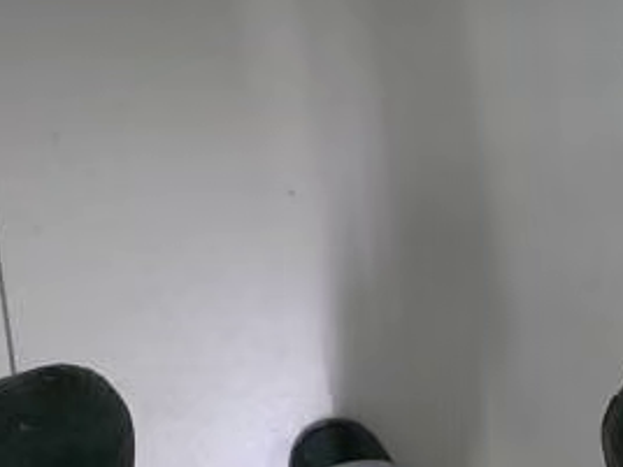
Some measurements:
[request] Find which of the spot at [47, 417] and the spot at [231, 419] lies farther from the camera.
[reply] The spot at [231, 419] is deeper.
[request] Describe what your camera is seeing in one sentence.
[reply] A mostly bare, smooth, pale grey surface with a soft shadow running down it, and dark rounded shapes poking in along the bottom of the view.
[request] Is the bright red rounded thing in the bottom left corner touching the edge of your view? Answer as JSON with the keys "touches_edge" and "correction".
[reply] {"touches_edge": true, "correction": "The rounded thing in the bottom left corner is black or very dark, not bright red."}
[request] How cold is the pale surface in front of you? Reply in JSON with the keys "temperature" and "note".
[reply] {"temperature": null, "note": "I can't tell how cold the surface is from a photo."}
